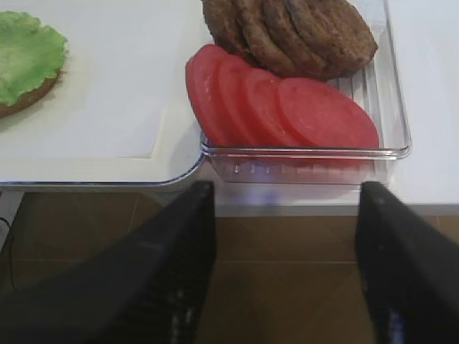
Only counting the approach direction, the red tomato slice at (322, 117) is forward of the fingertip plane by 17.9 cm.
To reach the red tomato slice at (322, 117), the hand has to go right.
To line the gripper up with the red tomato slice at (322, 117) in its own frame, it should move 2.6 cm to the right and 3.9 cm down.
